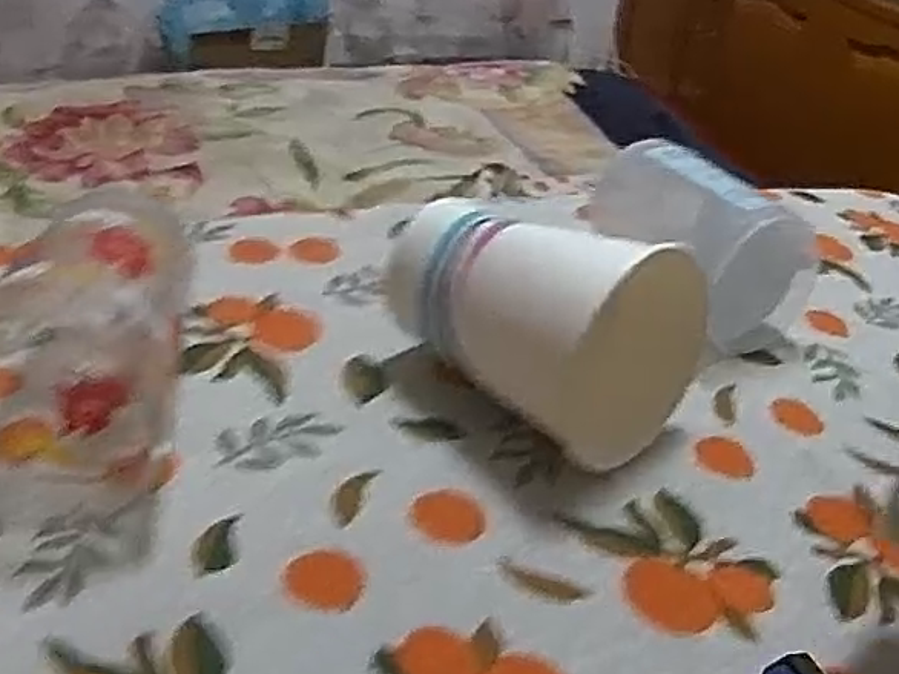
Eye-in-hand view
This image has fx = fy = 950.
Edge to edge, the white paper cup seen at [574, 327] spans 0.057 meters.
From one end to the other, the white paper cup seen at [574, 327] is roughly 0.100 meters.
